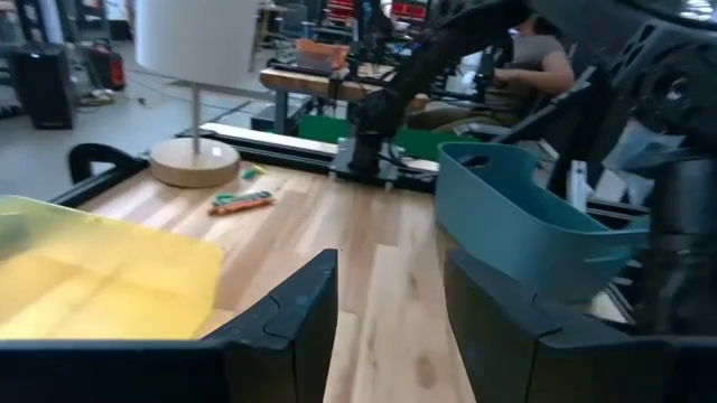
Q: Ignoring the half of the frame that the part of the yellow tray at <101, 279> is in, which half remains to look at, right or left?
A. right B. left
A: A
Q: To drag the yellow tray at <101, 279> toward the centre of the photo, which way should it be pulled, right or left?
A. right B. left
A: A
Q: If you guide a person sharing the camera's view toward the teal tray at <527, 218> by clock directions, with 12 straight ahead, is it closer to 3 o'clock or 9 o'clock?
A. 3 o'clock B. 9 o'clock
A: A
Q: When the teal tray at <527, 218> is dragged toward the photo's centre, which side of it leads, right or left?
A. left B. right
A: A
